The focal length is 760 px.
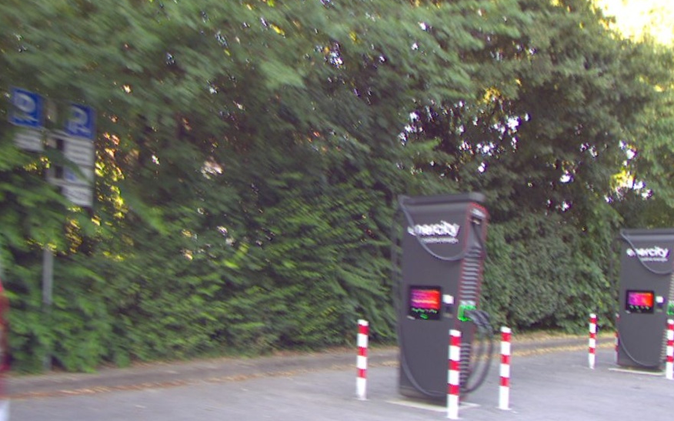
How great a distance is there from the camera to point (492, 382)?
10884 mm

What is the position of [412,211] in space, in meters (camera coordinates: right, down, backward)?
(0.84, 0.02, -9.29)

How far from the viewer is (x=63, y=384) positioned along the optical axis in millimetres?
8102

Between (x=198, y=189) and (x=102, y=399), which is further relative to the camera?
(x=198, y=189)

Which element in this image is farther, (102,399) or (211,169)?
(211,169)

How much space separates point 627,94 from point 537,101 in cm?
303

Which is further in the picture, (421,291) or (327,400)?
(421,291)

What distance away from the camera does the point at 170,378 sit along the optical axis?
915cm

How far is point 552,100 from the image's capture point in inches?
691

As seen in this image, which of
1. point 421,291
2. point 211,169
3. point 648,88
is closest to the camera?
point 421,291

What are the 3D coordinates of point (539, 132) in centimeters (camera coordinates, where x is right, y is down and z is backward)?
(430, -158, -1811)

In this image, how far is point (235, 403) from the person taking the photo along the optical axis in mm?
7961

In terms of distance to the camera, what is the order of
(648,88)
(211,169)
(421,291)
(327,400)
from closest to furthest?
(327,400) → (421,291) → (211,169) → (648,88)

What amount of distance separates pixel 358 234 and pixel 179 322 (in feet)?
14.2

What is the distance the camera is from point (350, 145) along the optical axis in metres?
12.6

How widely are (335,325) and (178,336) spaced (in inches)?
148

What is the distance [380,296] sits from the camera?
14.0 meters

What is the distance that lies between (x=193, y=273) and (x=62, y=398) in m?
3.55

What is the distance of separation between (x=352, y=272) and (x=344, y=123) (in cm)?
238

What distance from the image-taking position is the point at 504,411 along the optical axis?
28.5ft

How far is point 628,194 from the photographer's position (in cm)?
2324

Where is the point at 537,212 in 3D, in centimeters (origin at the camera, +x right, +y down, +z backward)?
(444, 9, -1869)

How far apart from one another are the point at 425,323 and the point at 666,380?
5.14m
